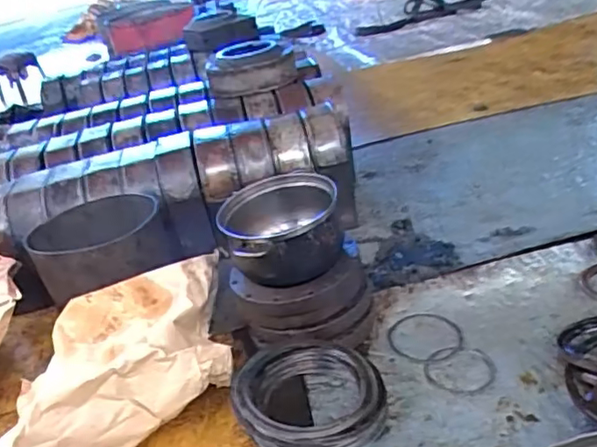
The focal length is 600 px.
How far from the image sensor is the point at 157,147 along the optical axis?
1514mm

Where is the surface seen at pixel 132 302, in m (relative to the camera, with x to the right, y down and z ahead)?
(-0.289, 0.138, 1.033)

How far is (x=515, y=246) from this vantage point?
1.335 metres

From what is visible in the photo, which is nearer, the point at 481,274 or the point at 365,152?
the point at 481,274

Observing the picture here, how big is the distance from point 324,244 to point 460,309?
32.6 cm

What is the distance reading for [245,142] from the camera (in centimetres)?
141.2

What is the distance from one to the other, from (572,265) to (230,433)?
0.733 metres

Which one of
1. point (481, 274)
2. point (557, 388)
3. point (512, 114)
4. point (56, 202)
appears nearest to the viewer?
point (557, 388)

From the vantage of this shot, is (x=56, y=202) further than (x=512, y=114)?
No

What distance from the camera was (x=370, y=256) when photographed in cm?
136.4

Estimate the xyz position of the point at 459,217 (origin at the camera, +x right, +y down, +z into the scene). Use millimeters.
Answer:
(399, -14, 1499)

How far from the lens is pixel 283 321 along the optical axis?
100.6 centimetres

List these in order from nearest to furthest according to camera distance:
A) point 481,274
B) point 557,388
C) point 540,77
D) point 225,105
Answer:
point 557,388 → point 481,274 → point 225,105 → point 540,77

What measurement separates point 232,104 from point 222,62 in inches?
6.03

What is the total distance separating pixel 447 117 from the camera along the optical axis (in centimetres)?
215.2

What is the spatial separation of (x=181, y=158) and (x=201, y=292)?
17.96 inches

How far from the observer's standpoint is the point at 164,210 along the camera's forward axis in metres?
1.395

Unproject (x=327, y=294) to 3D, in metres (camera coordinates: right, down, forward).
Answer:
(0.048, 0.119, 0.997)

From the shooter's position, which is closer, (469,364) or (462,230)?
(469,364)

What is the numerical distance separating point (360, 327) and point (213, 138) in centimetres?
66.7

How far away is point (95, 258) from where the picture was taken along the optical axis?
43.32 inches

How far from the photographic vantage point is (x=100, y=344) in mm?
961

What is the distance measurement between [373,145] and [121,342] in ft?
4.081
